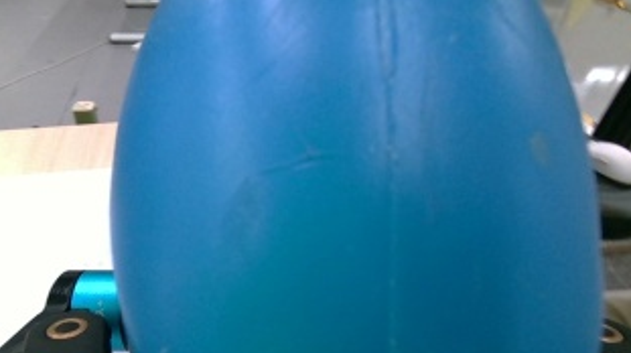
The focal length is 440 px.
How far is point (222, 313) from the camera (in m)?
0.055
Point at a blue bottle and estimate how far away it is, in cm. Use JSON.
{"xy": [356, 238], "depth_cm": 4.9}
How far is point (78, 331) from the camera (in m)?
0.078
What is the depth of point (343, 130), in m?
0.049
